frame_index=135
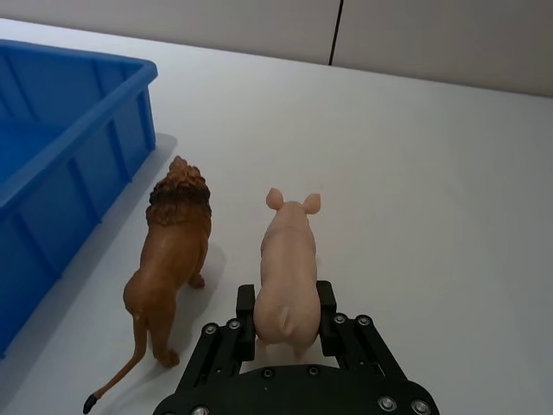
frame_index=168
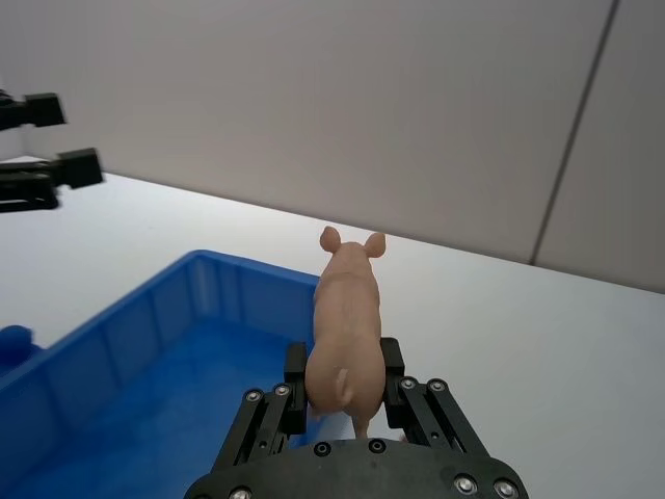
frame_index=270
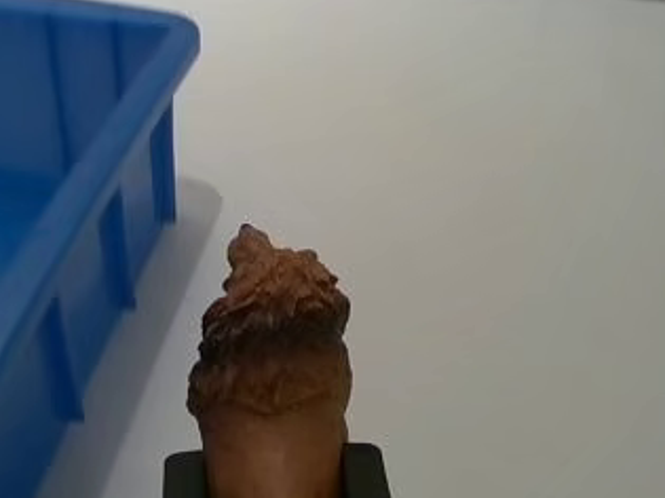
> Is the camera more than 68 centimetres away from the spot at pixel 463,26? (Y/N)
N
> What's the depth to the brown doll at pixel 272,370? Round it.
Approx. 16 centimetres
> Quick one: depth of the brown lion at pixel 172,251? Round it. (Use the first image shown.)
Approx. 16 centimetres
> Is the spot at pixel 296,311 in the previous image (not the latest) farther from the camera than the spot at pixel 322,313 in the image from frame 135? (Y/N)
Y
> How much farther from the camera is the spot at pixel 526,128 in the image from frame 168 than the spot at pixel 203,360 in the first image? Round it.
33 centimetres
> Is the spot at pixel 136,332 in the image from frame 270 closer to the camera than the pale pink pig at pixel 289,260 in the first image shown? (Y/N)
N
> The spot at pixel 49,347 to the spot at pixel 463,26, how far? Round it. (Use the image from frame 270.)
Approx. 30 centimetres
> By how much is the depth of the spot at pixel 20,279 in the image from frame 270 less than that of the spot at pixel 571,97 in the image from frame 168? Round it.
25 centimetres
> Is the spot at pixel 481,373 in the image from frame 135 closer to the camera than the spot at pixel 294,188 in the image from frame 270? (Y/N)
Y
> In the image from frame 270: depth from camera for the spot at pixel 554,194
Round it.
Approx. 34 centimetres
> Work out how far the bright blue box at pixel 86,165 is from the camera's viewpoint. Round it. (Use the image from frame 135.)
Approx. 21 centimetres
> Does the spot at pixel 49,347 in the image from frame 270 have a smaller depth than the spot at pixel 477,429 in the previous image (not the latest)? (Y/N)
Y
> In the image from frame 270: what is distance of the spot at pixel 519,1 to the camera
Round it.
Approx. 45 centimetres
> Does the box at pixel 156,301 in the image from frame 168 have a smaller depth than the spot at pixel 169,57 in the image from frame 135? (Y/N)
Y
